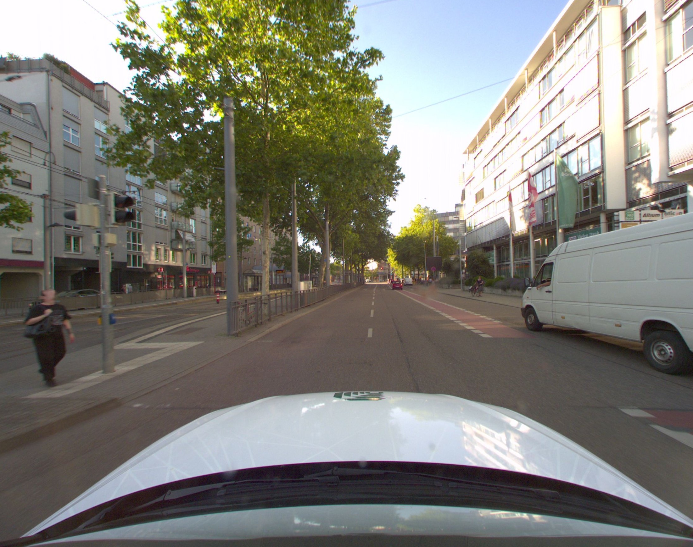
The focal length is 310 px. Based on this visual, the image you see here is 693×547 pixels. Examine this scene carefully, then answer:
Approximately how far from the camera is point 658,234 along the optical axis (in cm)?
503

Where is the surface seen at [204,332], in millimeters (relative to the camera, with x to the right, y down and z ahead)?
(-4207, 1745, 9167)

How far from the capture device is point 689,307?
4428 mm

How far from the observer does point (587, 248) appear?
6695 millimetres

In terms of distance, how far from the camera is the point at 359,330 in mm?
8892

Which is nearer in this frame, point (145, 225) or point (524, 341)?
point (524, 341)

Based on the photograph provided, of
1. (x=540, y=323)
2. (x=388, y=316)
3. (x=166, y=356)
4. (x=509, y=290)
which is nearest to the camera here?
(x=166, y=356)

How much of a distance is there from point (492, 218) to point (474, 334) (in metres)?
43.8

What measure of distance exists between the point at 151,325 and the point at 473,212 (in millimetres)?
53357

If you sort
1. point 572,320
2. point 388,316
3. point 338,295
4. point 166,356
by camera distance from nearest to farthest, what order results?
1. point 166,356
2. point 572,320
3. point 388,316
4. point 338,295

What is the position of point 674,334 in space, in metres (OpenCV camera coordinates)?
(5.13, 0.94, 4.62)

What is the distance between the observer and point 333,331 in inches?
351

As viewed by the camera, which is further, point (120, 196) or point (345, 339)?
point (345, 339)

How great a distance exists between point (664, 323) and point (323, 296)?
18.7 m

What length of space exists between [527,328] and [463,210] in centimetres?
5619

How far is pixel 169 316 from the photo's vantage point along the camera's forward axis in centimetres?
1502

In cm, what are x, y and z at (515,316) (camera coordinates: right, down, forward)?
(660, 168, 1174)

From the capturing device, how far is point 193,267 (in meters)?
51.3

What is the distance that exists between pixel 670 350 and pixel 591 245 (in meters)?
2.64

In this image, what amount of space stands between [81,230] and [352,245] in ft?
109

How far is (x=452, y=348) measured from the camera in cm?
653

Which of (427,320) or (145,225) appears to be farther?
(145,225)

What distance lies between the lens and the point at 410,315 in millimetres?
12489
